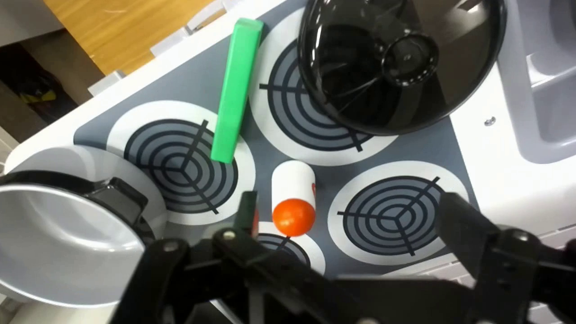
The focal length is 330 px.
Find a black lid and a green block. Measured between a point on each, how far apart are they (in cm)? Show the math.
Black lid: at (355, 76), depth ≈ 20.7 cm
Green block: at (237, 90), depth ≈ 19.7 cm
Gap across the image ≈ 7.3 cm
Depth gap = 20.7 - 19.7 = 1.0 cm
Total distance = sqrt(gap across the image^2 + depth gap^2) = sqrt(7.3^2 + 1.0^2) = 7.4 cm
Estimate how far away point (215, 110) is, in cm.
23.4
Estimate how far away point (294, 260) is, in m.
0.095
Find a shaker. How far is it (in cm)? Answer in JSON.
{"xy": [292, 182], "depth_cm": 23.3}
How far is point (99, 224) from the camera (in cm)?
29.4
